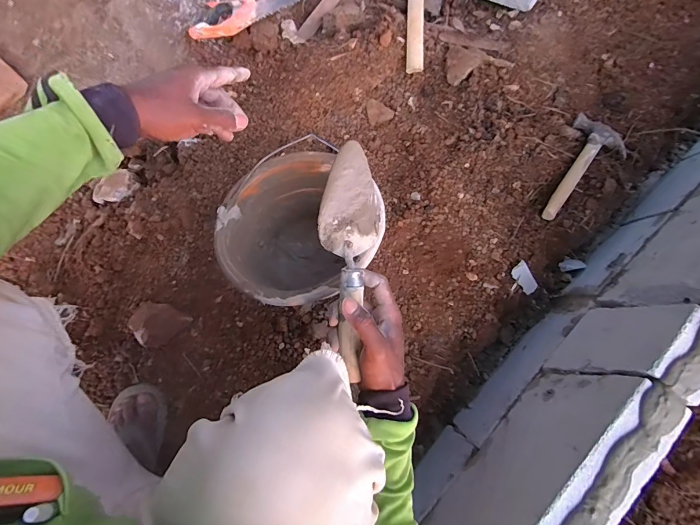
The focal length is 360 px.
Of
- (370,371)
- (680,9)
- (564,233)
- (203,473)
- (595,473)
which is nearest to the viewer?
(203,473)

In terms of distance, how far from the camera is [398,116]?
81.7cm

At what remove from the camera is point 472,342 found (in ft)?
2.245

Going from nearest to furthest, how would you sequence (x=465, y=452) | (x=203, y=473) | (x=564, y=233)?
(x=203, y=473), (x=465, y=452), (x=564, y=233)

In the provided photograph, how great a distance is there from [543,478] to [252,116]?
812 mm

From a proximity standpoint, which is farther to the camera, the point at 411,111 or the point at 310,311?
the point at 411,111

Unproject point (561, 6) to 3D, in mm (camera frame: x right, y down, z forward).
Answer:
(498, -601, 844)

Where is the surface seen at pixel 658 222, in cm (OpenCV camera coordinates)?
(60.9, -7.8, 70.8)

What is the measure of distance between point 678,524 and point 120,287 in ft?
3.365

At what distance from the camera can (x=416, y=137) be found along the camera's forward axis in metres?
0.786

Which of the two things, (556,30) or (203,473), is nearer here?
(203,473)

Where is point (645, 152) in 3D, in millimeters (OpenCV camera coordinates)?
(619, -230, 753)

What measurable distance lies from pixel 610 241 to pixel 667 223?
0.132 metres

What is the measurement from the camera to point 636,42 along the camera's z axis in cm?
81.4

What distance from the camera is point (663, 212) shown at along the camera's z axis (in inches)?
28.47

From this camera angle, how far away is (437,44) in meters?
0.854

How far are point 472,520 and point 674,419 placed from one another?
0.295 meters

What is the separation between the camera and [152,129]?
0.351m

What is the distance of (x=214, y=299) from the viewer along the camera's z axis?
2.321 ft

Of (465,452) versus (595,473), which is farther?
(465,452)

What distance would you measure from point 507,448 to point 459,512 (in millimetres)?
123

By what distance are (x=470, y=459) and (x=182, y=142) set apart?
81.9 cm

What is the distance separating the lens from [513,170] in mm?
744
